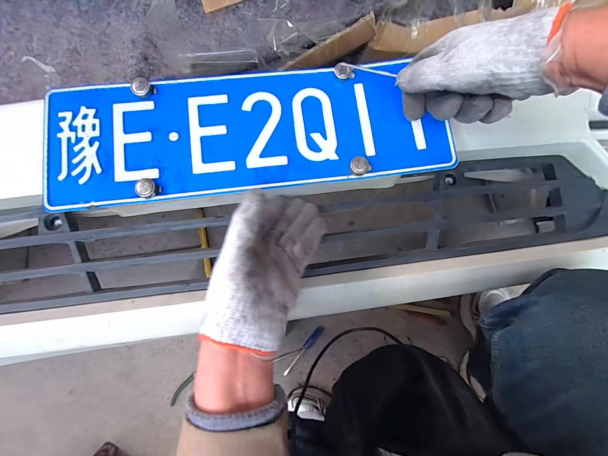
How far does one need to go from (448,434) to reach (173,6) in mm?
920

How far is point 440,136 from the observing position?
0.324 metres

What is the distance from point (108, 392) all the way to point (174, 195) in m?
0.677

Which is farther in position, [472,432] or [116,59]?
[116,59]

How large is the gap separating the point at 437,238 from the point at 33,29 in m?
0.971

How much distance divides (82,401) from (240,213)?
812 mm

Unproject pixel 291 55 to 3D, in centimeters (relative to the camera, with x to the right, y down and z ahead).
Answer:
(-1.9, -25.4, 42.8)

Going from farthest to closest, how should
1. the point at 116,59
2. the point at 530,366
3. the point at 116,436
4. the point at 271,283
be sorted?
the point at 116,436
the point at 116,59
the point at 530,366
the point at 271,283

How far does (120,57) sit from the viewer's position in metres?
0.618

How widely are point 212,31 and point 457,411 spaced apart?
2.645ft

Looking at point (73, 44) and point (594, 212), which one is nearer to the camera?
point (594, 212)

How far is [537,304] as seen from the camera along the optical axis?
29.1 centimetres

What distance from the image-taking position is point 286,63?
43.6 cm

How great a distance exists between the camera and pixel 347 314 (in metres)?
0.665

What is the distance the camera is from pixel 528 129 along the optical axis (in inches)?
14.65

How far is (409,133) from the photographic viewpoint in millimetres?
326

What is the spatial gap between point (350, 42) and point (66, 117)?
385mm

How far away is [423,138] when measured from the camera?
32.3 cm

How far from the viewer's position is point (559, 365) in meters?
0.263

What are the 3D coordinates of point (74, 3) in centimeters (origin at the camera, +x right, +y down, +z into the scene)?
(-52.9, -51.8, 67.3)

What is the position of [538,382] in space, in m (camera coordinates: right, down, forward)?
(0.229, 0.151, 0.284)

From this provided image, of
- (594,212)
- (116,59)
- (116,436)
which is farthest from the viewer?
(116,436)

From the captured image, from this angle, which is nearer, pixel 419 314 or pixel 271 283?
pixel 271 283
